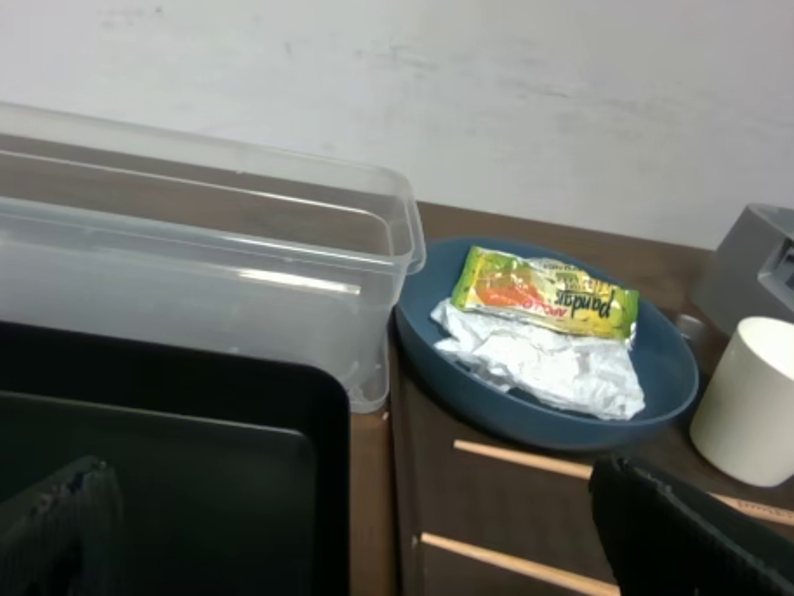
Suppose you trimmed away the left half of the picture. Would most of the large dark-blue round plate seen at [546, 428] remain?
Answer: yes
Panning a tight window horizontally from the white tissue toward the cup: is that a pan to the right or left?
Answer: right
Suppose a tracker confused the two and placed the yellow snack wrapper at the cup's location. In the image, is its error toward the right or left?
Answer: right
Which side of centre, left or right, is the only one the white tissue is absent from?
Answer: left
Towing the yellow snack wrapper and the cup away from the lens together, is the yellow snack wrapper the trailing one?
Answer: no
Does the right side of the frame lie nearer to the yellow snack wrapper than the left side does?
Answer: yes
